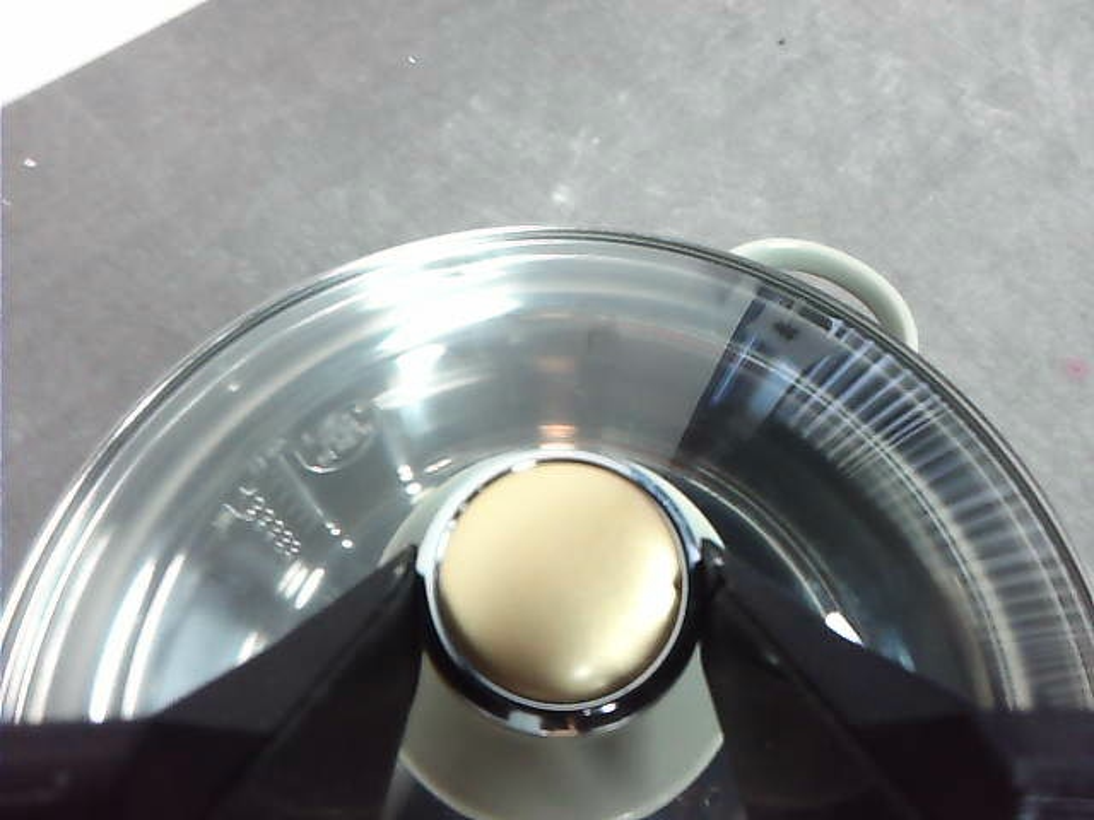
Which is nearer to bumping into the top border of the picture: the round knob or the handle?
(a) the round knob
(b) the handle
b
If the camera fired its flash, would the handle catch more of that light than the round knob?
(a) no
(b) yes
a
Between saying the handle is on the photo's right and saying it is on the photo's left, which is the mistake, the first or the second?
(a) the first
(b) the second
b
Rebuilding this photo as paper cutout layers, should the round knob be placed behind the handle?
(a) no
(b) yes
a
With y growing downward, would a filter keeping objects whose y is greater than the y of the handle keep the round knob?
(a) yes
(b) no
a
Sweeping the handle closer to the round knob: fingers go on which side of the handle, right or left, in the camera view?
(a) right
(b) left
a
